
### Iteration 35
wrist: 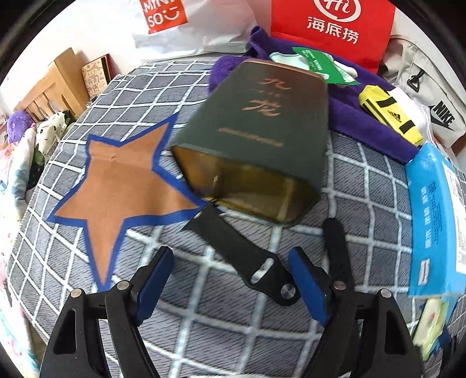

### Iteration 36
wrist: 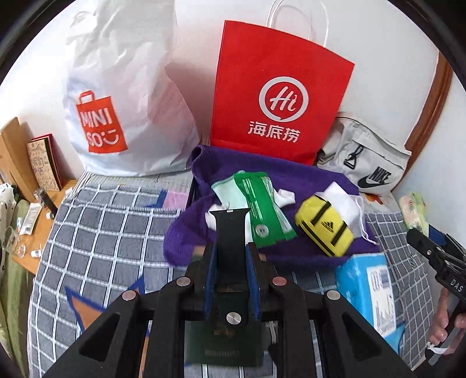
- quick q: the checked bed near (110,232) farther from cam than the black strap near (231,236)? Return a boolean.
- true
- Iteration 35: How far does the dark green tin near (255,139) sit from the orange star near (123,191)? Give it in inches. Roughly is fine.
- approx 5 inches
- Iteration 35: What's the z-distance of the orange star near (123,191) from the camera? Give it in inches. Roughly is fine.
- The camera is 5 inches from the orange star near (123,191).
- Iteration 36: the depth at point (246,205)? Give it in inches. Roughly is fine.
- Close to 10 inches.
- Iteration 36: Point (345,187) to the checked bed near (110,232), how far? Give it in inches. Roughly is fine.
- Around 18 inches.
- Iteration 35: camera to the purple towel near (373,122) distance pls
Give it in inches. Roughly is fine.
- Somewhere near 5 inches.
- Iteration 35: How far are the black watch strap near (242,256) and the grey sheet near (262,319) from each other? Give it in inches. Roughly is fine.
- Just about 2 inches.
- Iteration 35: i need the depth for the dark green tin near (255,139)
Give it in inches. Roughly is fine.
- Estimated at 3 inches.
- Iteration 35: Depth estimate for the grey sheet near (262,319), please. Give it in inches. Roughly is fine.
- Around 4 inches.
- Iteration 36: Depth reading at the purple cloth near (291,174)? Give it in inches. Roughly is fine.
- About 14 inches from the camera.
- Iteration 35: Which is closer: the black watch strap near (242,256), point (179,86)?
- It's the black watch strap near (242,256).
